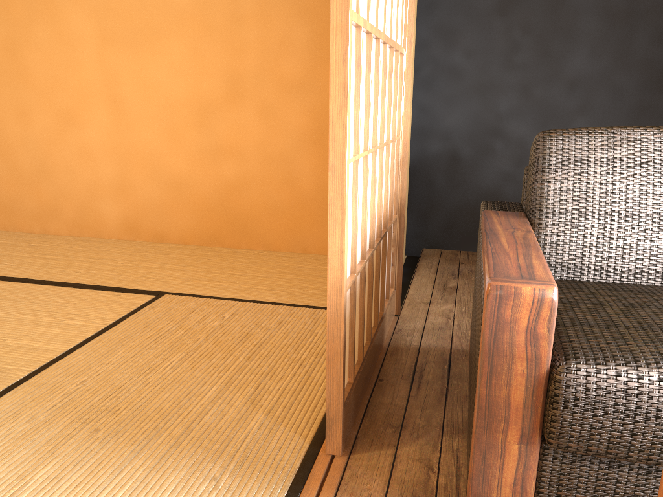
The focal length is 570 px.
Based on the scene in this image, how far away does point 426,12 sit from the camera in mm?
3025

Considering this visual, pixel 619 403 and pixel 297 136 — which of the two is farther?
pixel 297 136

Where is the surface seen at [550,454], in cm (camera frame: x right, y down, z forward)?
(41, 36, 106)

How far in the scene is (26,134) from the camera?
11.3ft

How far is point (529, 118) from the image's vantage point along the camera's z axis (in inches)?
120

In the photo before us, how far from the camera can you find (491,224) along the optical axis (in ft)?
4.86

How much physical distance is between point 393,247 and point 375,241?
46 cm

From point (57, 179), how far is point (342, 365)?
282cm

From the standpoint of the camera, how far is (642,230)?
4.82 ft

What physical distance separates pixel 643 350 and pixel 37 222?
3.52m

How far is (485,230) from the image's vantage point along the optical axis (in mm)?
1419

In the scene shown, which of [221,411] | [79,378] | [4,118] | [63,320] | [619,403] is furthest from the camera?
[4,118]

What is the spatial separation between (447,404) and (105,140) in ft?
8.52

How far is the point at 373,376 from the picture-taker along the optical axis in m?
1.80

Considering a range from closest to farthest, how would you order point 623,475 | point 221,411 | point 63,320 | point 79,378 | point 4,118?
point 623,475 → point 221,411 → point 79,378 → point 63,320 → point 4,118

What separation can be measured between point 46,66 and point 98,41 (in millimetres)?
380

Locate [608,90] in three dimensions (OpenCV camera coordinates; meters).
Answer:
(1.41, -0.86, 2.92)

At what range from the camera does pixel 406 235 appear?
336 cm

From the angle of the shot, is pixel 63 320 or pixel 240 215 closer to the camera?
pixel 63 320

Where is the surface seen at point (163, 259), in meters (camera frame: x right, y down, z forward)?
(-0.90, 0.00, 3.06)

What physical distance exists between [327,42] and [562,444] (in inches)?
93.9

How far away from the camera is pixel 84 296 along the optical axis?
2.48 meters

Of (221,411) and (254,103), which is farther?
(254,103)
